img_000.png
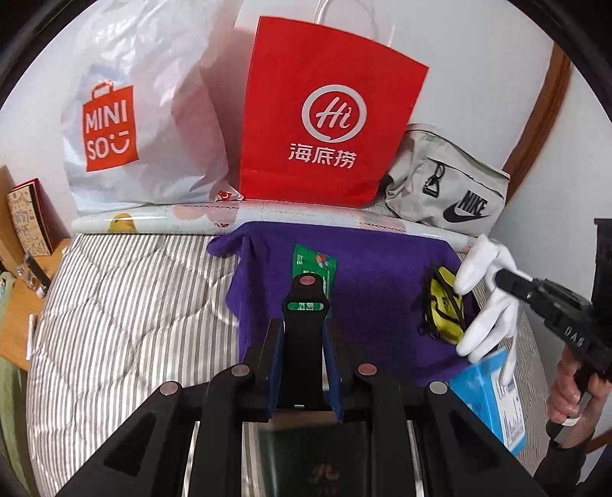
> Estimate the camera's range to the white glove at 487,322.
approx. 15.1 centimetres
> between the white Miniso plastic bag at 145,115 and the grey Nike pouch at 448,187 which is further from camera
the grey Nike pouch
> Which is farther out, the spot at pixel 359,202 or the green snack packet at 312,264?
the spot at pixel 359,202
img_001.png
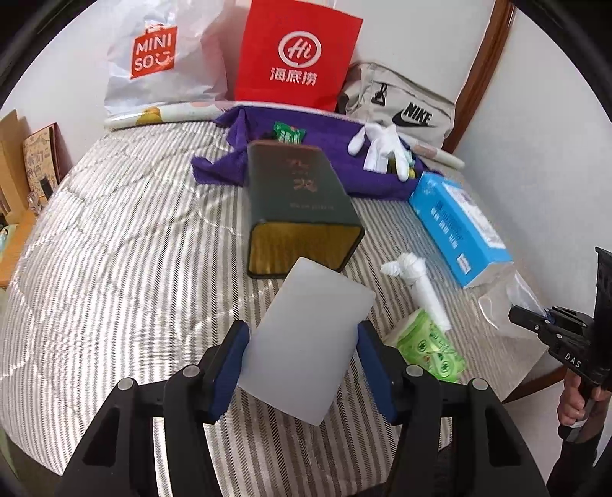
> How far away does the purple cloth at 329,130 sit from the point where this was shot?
approx. 38.8 centimetres
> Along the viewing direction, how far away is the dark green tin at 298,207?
approx. 15.0 centimetres
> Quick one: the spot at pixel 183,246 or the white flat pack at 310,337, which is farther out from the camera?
the spot at pixel 183,246
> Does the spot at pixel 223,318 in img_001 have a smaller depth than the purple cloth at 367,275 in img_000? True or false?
true
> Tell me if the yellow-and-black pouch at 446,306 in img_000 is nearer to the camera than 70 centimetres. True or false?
true
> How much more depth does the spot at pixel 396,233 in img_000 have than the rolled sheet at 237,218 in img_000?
approx. 5.1 centimetres
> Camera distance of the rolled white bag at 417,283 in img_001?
approx. 19.8 centimetres
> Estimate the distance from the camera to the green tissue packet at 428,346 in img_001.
approx. 15.8 centimetres
